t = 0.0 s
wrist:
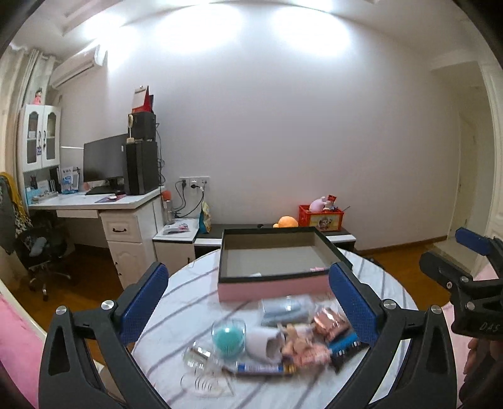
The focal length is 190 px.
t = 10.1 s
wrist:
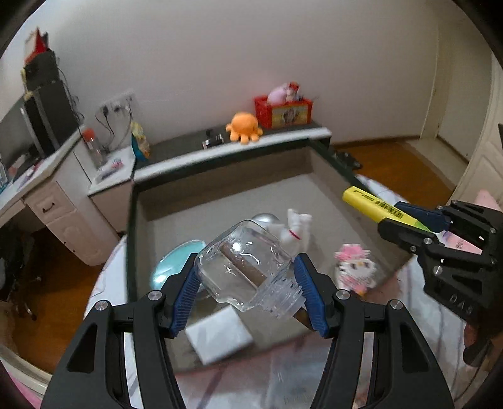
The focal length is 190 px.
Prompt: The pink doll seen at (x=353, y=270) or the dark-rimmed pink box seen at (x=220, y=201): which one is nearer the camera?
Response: The pink doll.

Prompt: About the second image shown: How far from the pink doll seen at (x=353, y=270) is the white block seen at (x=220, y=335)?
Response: 14.1cm.

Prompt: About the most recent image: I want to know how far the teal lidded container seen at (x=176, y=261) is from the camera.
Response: 17.9cm.

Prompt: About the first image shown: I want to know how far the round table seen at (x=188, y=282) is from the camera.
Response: 39.0cm.

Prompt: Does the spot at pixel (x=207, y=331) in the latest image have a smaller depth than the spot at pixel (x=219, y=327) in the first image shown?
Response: Yes.

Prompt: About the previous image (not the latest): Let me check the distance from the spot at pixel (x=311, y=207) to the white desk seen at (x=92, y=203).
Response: 159.3cm.

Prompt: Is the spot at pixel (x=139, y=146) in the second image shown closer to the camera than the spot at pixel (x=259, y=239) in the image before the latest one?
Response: No.

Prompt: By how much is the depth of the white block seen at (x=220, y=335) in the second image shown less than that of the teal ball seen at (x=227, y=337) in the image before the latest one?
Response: 9.3cm.

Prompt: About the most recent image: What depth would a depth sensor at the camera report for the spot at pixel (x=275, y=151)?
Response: 27.9cm.

